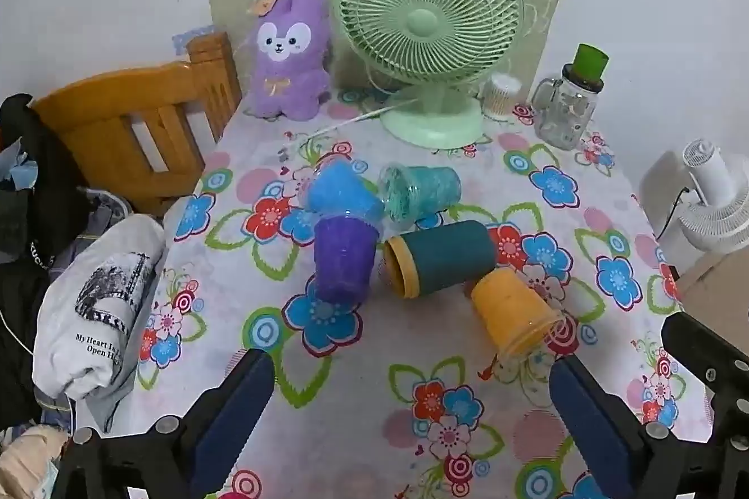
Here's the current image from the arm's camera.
In a horizontally flipped copy of this photo, is the plush toy to the right or left of the orange cup located at x=517, y=318?
=> right
If the arm must approach the plush toy from the side without crossing over the orange cup located at x=517, y=318 in the image, should it come from the left or right?
=> left
Compared with the orange cup located at x=517, y=318, does the plush toy have more room between it and the photo's bottom edge?
=> yes
Viewed upside down, would the plush toy look lower in the photo than the purple cup located at x=345, y=239?
=> yes
